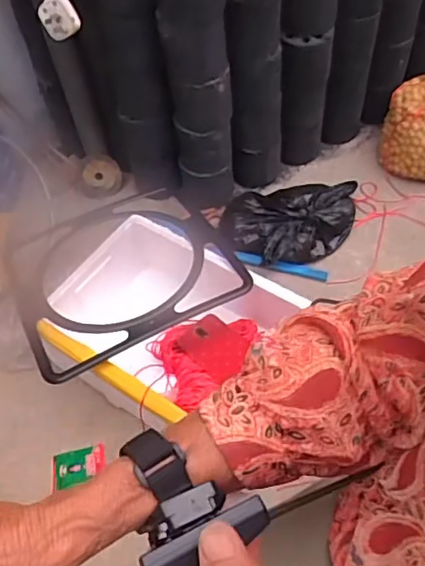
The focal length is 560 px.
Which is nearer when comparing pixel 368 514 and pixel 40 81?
pixel 368 514

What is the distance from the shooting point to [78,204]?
1.166 m

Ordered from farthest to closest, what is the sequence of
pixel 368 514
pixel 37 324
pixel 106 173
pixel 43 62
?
pixel 106 173 > pixel 43 62 > pixel 37 324 > pixel 368 514

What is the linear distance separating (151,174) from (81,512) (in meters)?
0.869

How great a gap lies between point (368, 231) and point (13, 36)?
76.7 centimetres

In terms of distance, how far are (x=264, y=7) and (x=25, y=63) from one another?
513 millimetres

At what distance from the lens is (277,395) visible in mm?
321

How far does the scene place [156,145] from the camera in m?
1.023

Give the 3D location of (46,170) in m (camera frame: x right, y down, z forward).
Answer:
(-0.341, -0.230, 1.158)

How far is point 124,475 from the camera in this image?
30.2 centimetres

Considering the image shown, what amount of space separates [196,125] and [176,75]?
0.321 feet

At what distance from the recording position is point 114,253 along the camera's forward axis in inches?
36.26

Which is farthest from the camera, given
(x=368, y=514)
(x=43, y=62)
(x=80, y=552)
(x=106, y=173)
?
(x=106, y=173)

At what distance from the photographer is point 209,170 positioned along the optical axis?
1059 millimetres

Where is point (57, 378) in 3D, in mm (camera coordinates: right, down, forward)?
(-209, 130, 759)

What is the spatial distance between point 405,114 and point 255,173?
1.031ft

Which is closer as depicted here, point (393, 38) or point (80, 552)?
point (80, 552)

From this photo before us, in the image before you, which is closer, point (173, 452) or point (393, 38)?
point (173, 452)

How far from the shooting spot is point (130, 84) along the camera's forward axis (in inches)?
37.37

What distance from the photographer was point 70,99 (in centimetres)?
108.0

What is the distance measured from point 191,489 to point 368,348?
0.127 m

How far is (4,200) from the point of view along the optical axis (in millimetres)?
1145

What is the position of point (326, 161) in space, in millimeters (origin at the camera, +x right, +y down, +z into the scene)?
(244, -261, 1188)
